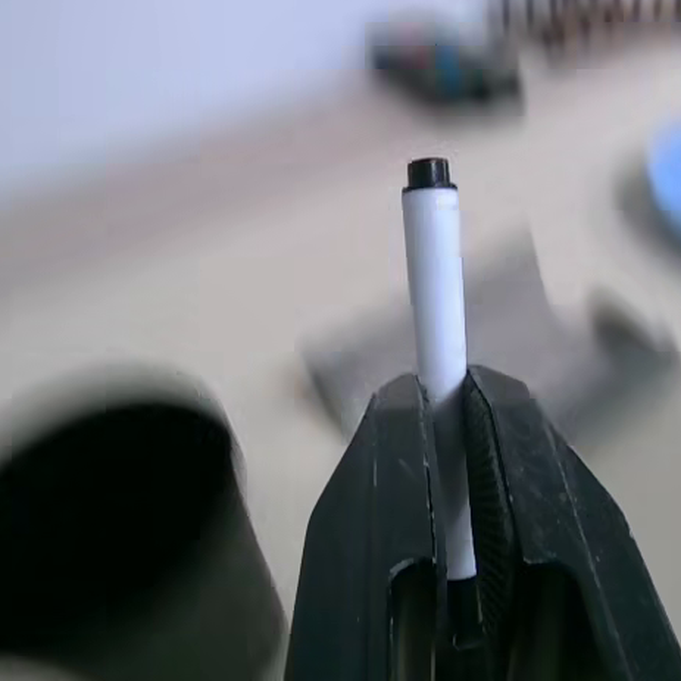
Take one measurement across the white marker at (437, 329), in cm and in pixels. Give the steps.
Real size ≈ 6.7 cm
Opposite edges: (428, 159), (451, 580)
Size in pixels = √((451 - 428)² + (580 - 159)²) = 422 px
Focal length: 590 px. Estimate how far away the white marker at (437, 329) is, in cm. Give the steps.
Depth = focal length · real size / size in pixels = 590 · 6.7 / 422 = 9.4 cm
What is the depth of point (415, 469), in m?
0.069
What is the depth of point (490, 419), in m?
0.078
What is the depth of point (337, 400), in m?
0.306
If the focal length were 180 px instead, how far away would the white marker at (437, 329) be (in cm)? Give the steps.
Depth = focal length · real size / size in pixels = 180 · 6.7 / 422 = 2.9 cm
